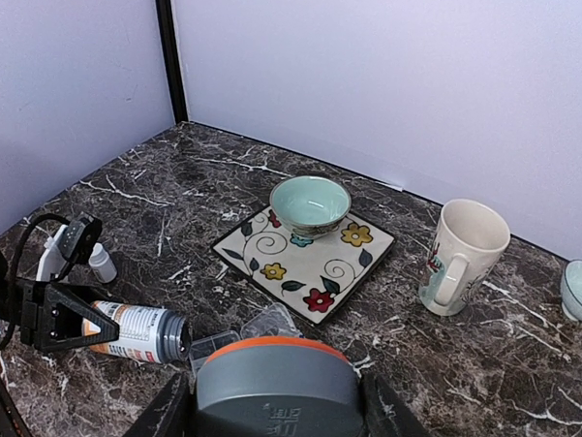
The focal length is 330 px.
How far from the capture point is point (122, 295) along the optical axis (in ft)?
1.422

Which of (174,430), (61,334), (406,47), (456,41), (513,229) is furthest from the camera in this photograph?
(513,229)

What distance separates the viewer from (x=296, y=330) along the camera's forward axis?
402 mm

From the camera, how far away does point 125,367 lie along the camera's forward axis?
1.141ft

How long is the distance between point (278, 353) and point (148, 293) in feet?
1.375

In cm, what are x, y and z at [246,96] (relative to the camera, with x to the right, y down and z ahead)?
(-10.6, -29.6, 76.3)

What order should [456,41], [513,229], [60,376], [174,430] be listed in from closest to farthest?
[174,430] < [60,376] < [456,41] < [513,229]

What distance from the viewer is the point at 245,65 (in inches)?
27.98

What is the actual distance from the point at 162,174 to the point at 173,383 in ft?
2.163

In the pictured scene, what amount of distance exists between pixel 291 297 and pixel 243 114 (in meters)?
0.536

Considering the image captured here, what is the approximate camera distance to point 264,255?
0.488 meters

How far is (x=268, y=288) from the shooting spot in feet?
1.424

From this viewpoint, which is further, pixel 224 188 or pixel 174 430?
pixel 224 188

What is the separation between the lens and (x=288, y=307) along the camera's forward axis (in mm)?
413

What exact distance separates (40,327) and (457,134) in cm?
65.7

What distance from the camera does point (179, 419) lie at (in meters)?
0.072

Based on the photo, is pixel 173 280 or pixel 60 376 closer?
pixel 60 376

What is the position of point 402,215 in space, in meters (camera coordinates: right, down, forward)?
(0.200, -0.005, 0.575)

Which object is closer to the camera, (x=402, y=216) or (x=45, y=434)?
(x=45, y=434)

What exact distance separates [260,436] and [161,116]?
95.6cm

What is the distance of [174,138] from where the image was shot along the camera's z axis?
81.6 centimetres

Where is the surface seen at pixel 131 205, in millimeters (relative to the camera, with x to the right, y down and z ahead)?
(-310, -25, 594)

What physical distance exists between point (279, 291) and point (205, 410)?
36.2cm
